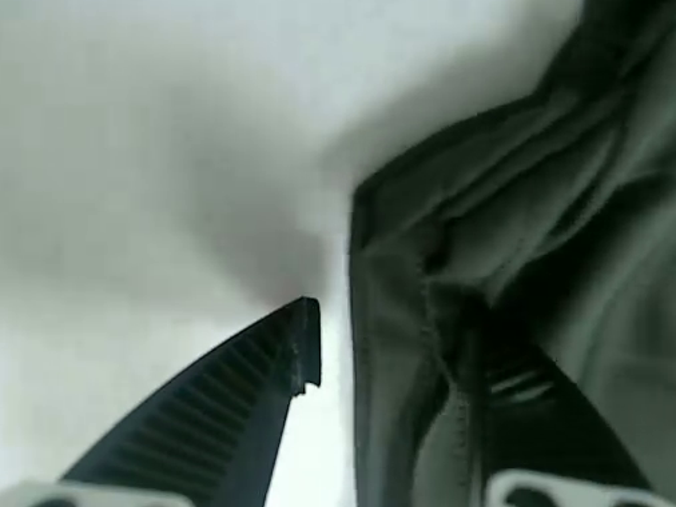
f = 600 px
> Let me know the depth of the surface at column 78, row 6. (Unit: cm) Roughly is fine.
around 10 cm
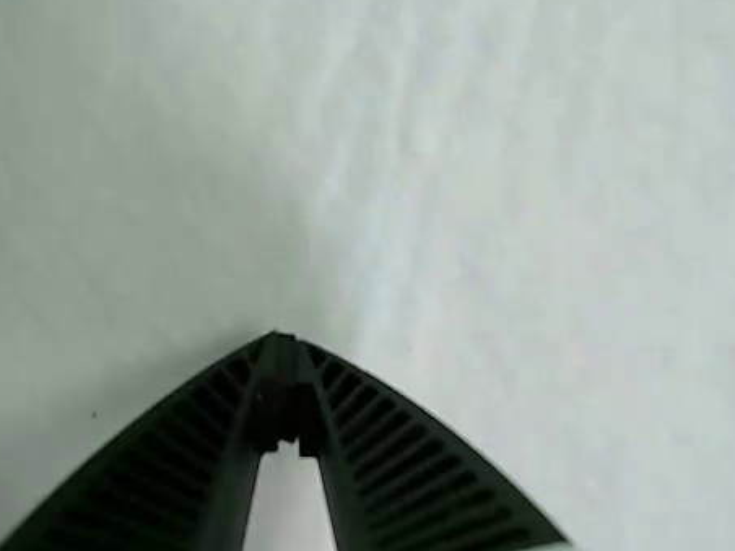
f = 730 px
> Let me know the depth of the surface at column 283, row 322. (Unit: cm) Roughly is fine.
around 13 cm
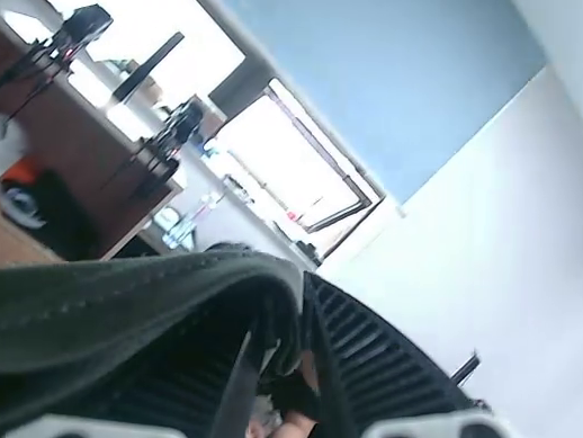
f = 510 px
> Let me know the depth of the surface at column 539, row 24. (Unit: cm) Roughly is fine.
around 198 cm
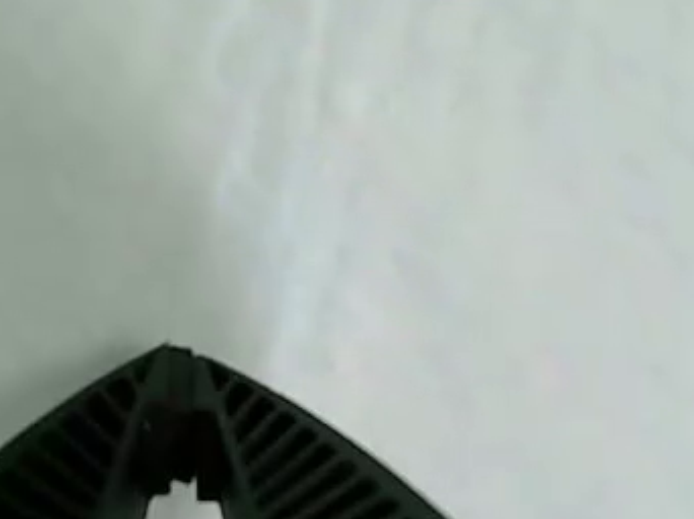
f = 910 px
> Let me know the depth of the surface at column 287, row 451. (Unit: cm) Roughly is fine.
around 11 cm
